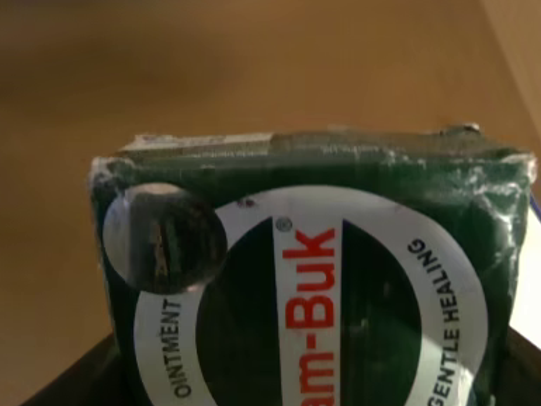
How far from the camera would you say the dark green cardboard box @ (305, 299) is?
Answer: It's roughly 3 in from the lens.
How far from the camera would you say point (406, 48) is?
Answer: It's roughly 13 in from the lens.
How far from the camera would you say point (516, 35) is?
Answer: It's roughly 15 in from the lens.
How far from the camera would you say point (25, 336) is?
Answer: It's roughly 7 in from the lens.
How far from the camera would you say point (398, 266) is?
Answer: It's roughly 3 in from the lens.
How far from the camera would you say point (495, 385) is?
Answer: It's roughly 3 in from the lens.
